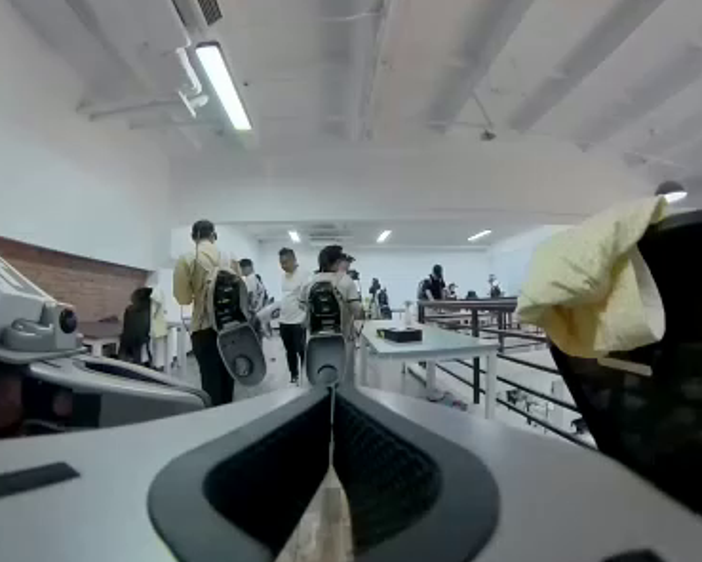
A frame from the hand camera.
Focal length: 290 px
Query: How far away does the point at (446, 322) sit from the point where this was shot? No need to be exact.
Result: That's 12 feet.
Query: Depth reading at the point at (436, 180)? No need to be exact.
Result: Looks like 13 feet.
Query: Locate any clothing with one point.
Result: (596, 281)
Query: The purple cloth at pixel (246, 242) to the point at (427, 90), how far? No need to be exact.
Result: The camera can't see the purple cloth from here.
